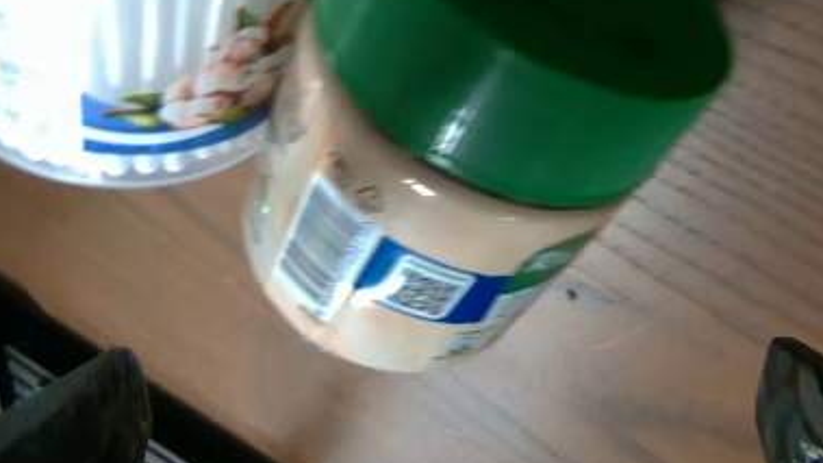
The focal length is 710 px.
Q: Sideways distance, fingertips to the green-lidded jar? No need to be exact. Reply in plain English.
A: The lateral offset of the green-lidded jar from the gripper fingertips is 1 centimeter to the right.
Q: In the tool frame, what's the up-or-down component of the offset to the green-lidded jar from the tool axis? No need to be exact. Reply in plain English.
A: In the gripper's frame, the green-lidded jar sits relative to its pointing line, up or down, at 4 centimeters up.
